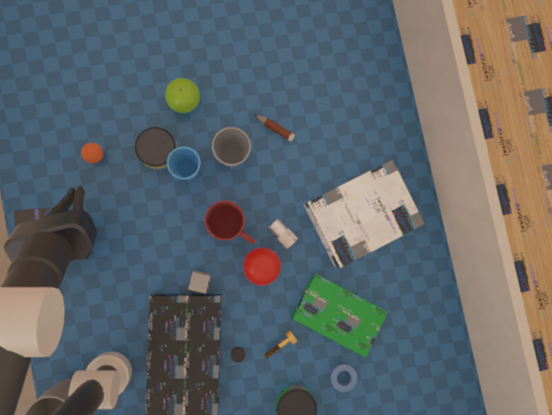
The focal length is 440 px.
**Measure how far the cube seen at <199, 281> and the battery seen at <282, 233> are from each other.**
20.1 cm

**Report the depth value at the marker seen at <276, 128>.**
96.4 cm

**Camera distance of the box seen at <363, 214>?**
92.7 cm

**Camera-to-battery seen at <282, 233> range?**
93.3 cm

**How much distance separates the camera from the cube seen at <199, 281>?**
90.4 cm

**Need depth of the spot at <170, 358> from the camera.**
89.4 cm

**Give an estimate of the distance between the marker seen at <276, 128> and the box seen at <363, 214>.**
26.7 cm

